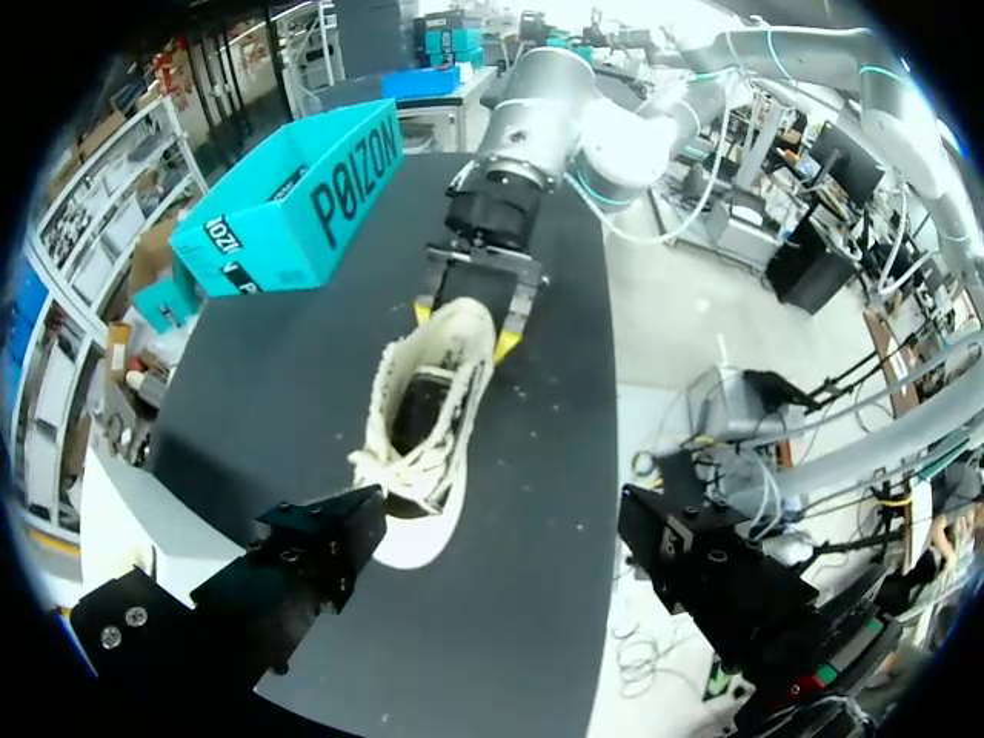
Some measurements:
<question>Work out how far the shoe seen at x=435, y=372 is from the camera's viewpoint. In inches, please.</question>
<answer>~10.1 in</answer>
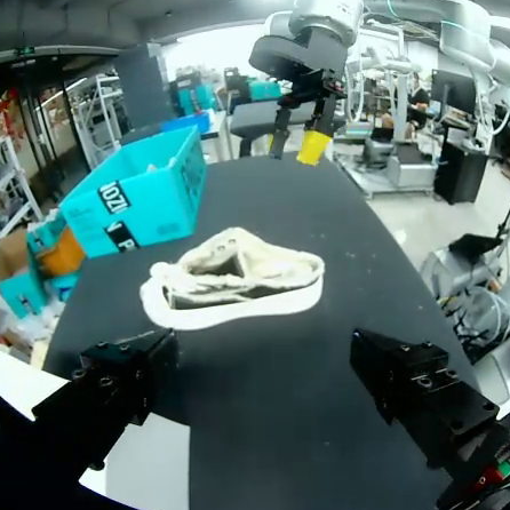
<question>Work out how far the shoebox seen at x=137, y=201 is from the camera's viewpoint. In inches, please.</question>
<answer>~16.4 in</answer>
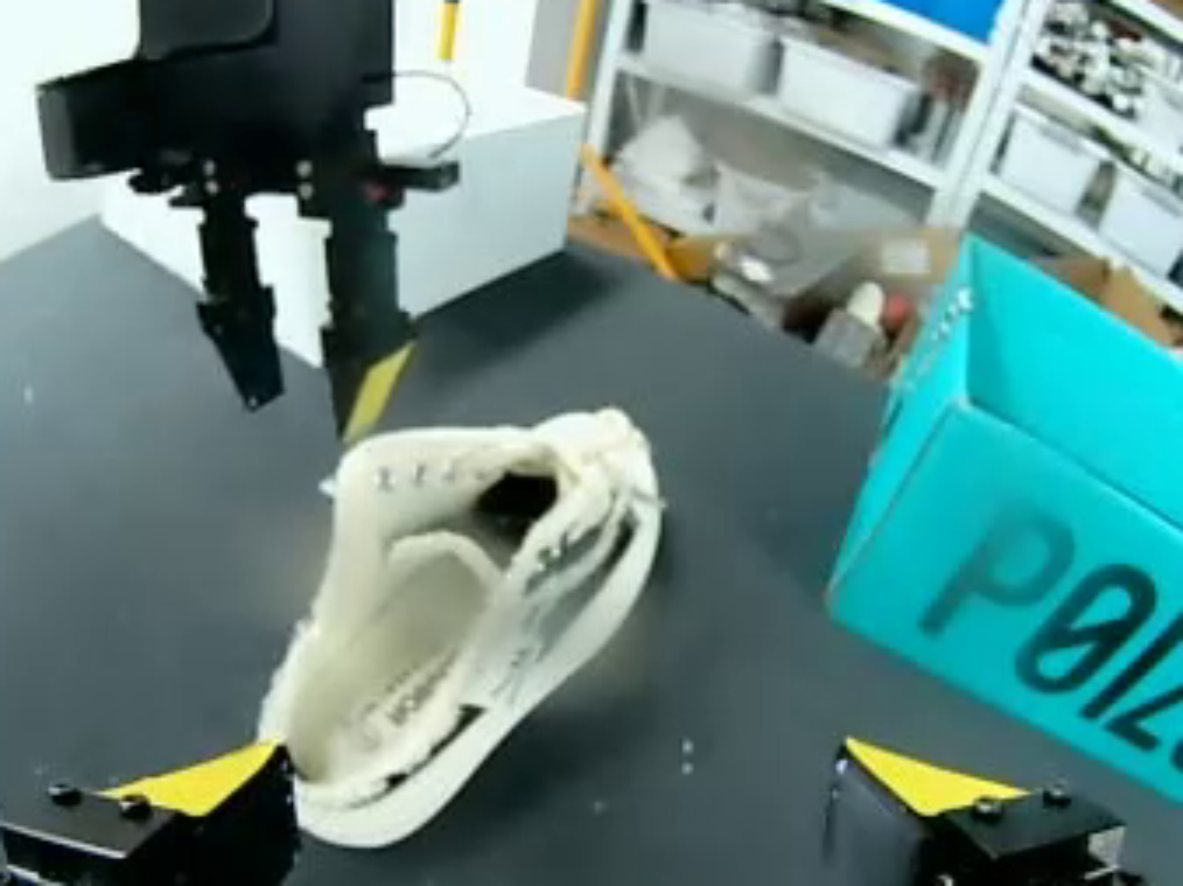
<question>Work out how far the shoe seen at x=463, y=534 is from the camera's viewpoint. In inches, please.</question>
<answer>~13.2 in</answer>
